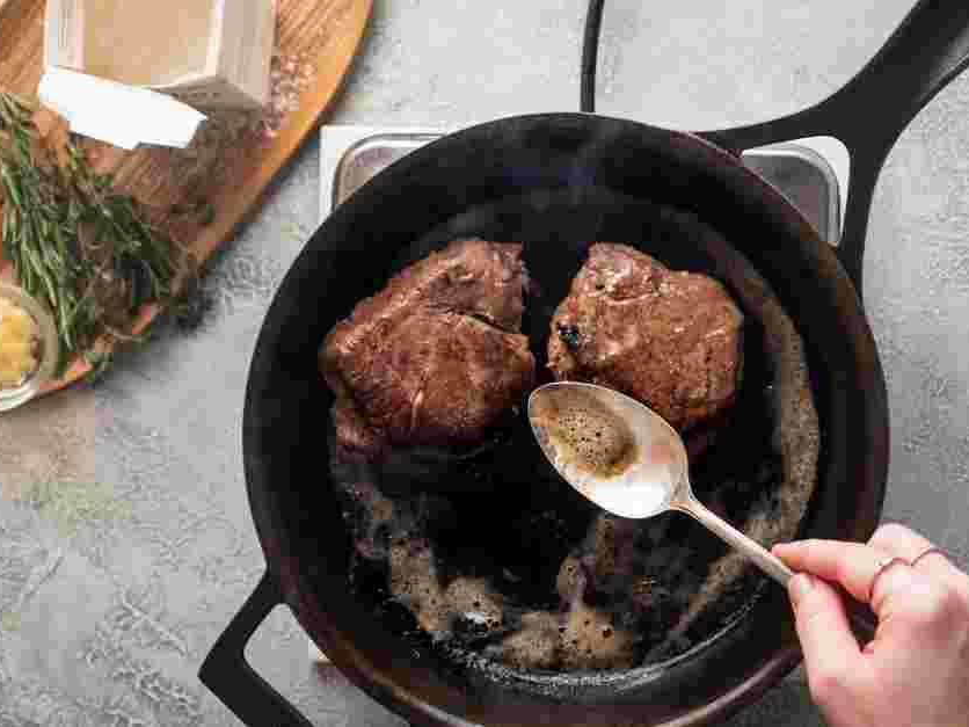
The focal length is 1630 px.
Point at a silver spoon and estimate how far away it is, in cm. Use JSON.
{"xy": [635, 465], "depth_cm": 69.4}
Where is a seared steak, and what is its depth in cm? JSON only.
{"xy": [432, 354], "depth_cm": 68.1}
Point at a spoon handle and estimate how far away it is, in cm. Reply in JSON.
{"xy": [774, 564], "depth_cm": 62.0}
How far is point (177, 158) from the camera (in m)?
0.76
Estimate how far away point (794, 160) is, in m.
0.72
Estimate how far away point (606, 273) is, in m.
0.69
